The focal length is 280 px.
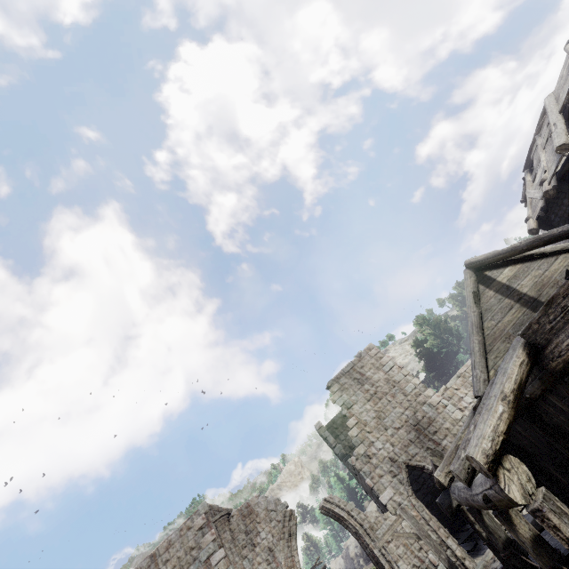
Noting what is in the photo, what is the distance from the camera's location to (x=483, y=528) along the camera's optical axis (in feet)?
23.5

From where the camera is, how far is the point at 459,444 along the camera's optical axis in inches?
321

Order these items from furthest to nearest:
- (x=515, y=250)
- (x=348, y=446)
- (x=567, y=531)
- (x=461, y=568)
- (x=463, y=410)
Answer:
(x=348, y=446) → (x=463, y=410) → (x=461, y=568) → (x=515, y=250) → (x=567, y=531)

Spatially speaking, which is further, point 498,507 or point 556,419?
point 556,419

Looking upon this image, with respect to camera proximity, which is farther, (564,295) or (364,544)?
(364,544)

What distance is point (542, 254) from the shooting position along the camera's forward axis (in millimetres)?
11156

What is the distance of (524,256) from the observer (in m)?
11.3

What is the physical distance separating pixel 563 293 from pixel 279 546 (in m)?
15.8

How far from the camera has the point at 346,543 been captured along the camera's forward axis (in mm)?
54406

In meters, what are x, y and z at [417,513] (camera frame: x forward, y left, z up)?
(12.83, -5.99, -10.32)

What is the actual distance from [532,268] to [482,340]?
406 centimetres

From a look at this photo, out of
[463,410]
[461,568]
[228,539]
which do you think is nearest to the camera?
[461,568]

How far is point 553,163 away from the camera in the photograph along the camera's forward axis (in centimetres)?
1475

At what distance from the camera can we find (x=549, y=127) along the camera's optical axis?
16.0 m

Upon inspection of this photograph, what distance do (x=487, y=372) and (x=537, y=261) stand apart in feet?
17.6

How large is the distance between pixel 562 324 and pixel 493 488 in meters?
2.85

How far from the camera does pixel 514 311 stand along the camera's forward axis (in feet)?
33.7

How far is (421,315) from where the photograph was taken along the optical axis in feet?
168

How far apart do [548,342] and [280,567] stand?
1495cm

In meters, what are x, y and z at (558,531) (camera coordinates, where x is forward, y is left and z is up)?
(3.83, -3.69, -3.32)

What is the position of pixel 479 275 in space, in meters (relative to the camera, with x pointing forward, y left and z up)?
(11.53, -7.91, 0.38)

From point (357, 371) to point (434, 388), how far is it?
49.0 m

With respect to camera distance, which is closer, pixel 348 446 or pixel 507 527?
pixel 507 527
